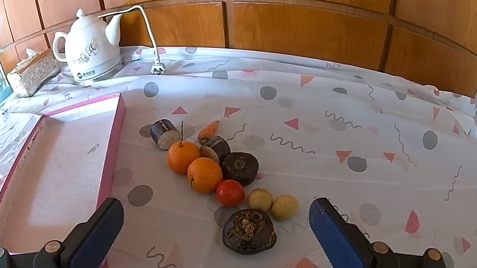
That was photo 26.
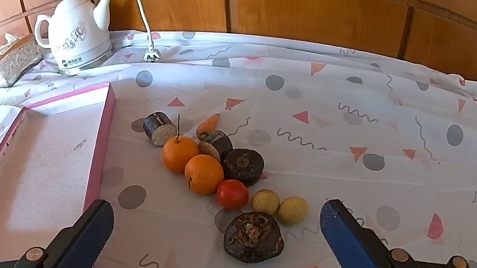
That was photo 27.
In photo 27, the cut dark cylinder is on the left.
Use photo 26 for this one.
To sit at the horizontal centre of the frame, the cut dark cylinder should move right.
